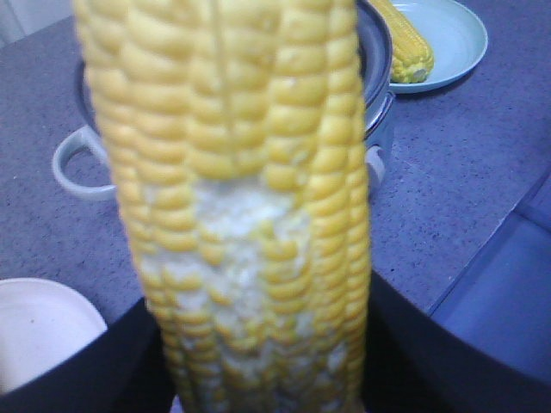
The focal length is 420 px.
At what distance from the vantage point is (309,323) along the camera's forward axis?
0.080 metres

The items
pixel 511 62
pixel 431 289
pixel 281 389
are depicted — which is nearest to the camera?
pixel 281 389

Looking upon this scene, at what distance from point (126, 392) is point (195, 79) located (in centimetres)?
5.1

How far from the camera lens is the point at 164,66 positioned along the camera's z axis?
0.203 feet

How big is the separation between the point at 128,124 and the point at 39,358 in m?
0.330

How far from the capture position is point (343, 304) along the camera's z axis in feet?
0.270

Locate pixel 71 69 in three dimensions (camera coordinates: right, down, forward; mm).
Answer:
(-248, -154, 545)

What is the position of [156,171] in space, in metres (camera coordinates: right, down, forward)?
(-0.018, -0.003, 0.070)

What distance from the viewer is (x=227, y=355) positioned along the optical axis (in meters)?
0.081

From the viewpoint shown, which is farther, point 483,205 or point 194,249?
point 483,205

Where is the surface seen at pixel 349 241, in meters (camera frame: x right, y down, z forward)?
(0.016, 0.010, 0.079)

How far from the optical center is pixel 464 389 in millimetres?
63

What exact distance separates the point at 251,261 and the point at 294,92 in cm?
2.9

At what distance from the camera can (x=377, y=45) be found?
333 mm

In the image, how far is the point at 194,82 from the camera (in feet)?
0.204

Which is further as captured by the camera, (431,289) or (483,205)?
(483,205)

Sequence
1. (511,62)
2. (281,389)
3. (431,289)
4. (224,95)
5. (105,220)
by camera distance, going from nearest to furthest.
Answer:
(224,95) < (281,389) < (431,289) < (105,220) < (511,62)

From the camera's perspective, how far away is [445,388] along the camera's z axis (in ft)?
0.208

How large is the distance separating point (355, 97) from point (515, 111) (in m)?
0.482

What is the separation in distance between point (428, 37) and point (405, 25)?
5.9 centimetres

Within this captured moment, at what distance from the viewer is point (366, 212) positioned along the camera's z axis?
8.4 centimetres

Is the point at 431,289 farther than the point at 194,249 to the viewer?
Yes

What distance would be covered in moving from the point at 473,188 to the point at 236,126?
1.344ft
